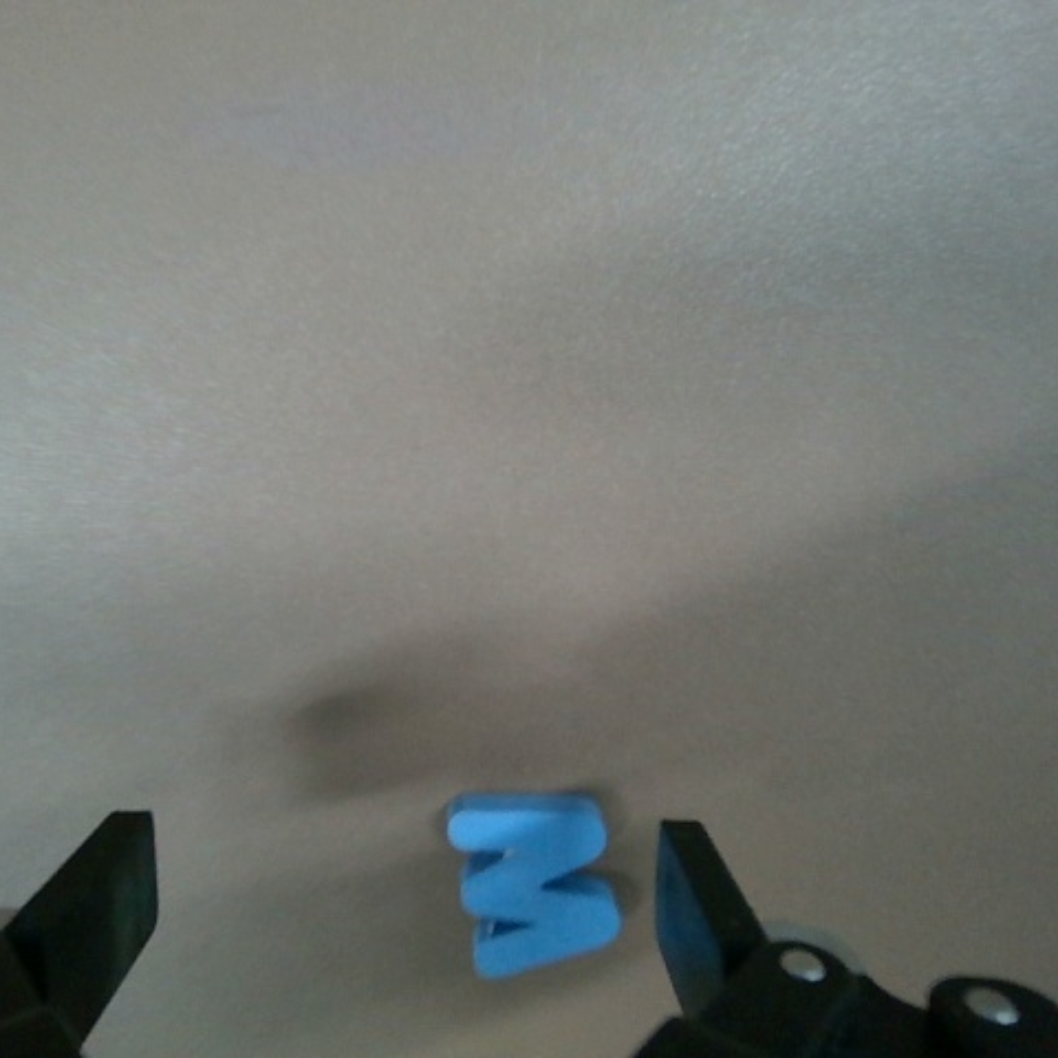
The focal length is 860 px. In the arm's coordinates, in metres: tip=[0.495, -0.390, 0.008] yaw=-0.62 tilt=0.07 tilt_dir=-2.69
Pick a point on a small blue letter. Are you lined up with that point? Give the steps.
Small blue letter: pixel (532, 884)
Going straight down, the gripper lands at: (414, 821)
Error right in the image ≈ 0.024 m
Error up in the image ≈ -0.011 m
Image right, in the arm's axes = (cos(yaw), sin(yaw)) = (cos(-0.62), sin(-0.62)) = (0.814, -0.581)
Image up, in the arm's axes = (-sin(yaw), cos(yaw)) = (0.581, 0.814)
Move = error right × image right + error up × image up = 0.024 × (0.814, -0.581) + (-0.011) × (0.581, 0.814) = (0.013, -0.023) m
Goal = tip + move = (0.495, -0.390) + (0.013, -0.023) = (0.508, -0.413) m
Length of the move = √(0.013² + (-0.023)²) = 0.026 m
Lined up (within 0.02 m)? 0.026 ≥ 0.02, so no
